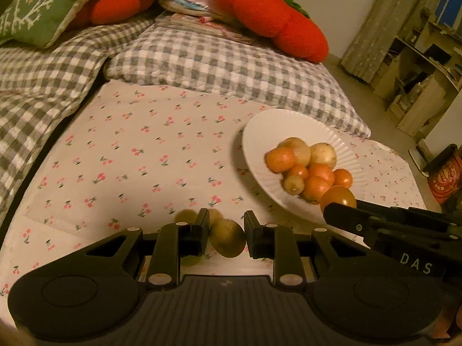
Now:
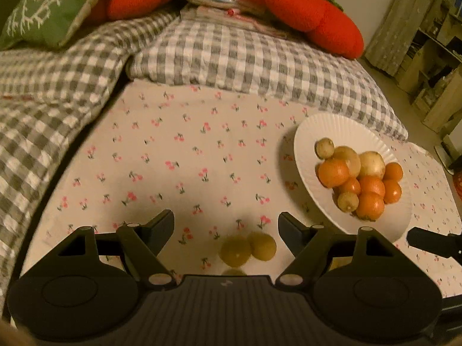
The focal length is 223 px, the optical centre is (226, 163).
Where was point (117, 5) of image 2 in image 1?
[99, 11]
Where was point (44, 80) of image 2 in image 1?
[31, 77]
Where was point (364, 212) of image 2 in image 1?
[310, 193]
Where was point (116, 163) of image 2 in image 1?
[90, 149]
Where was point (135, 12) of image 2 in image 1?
[115, 18]
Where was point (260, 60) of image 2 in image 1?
[223, 63]
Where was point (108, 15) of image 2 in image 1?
[91, 20]
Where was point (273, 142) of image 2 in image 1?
[229, 134]
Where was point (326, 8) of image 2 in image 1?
[291, 15]
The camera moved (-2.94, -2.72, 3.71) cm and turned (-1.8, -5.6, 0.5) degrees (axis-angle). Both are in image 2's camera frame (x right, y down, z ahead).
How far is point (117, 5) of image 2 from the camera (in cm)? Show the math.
Match in image 1: (99, 11)
Lens distortion: too large to triangulate
Depth by eye ≈ 35.1 cm
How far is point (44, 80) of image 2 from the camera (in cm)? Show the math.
Match in image 1: (31, 77)
Lens distortion: too large to triangulate
Depth by eye ≈ 26.6 cm
